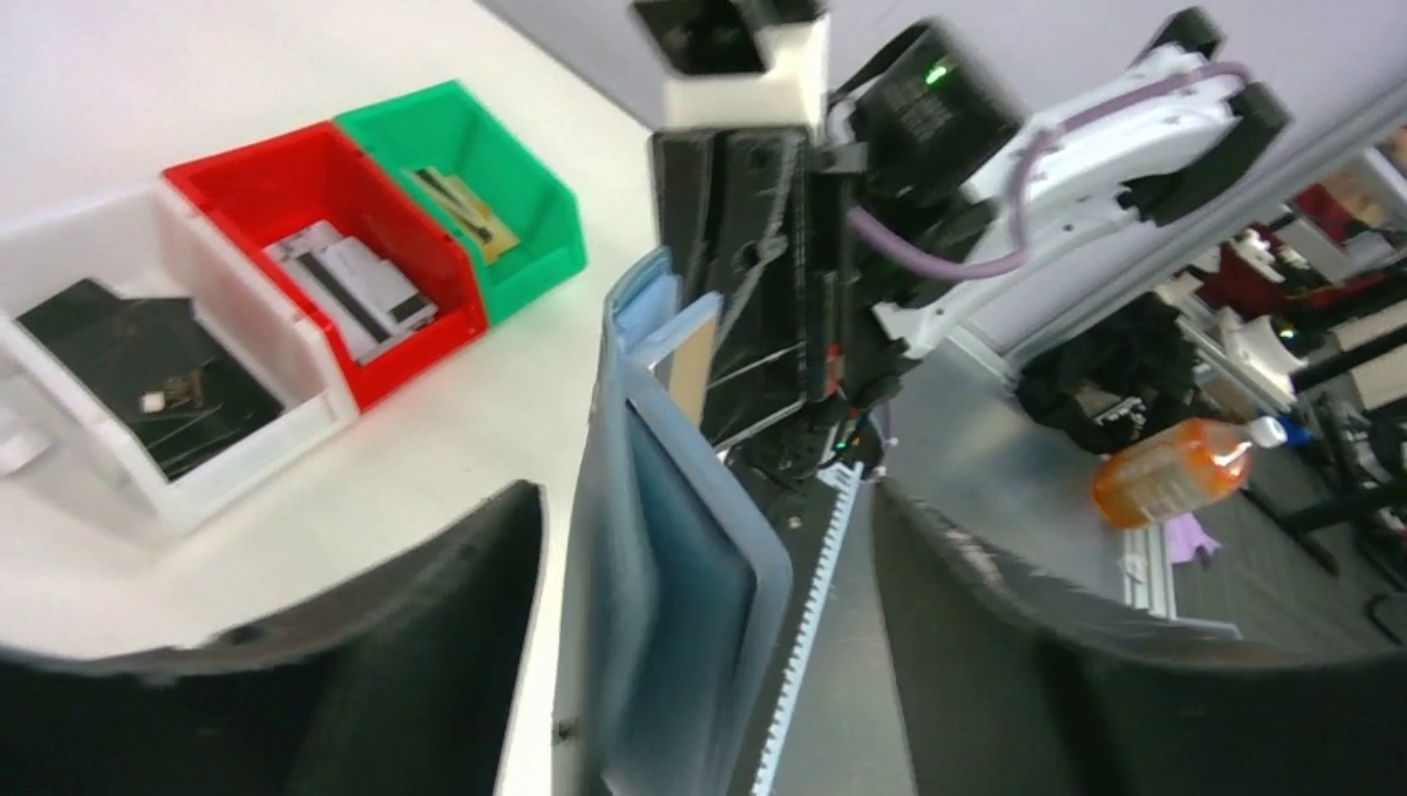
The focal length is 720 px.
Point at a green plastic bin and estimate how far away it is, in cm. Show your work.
Pixel: (422, 131)
Opposite edges: (406, 95), (553, 286)
Apparent size = sqrt((553 - 406)^2 + (286 - 95)^2) = 241 px
Real size: about 18.3 cm
Depth = focal length * real size / apparent size = 720 * 18.3 / 241 = 54.7 cm
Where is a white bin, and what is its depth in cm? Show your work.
Pixel: (130, 239)
Opposite edges: (179, 198), (179, 534)
Apparent size = 534 - 198 = 336 px
Real size: about 20.2 cm
Depth = focal length * real size / apparent size = 720 * 20.2 / 336 = 43.3 cm
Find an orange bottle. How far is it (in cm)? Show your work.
Pixel: (1185, 468)
Opposite edges: (1171, 428), (1208, 505)
Apparent size = sqrt((1208 - 1171)^2 + (505 - 428)^2) = 85 px
Real size: about 9.3 cm
Depth = focal length * real size / apparent size = 720 * 9.3 / 85 = 78.8 cm
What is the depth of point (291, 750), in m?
0.059
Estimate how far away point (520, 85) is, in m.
0.746
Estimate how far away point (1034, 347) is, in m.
0.918
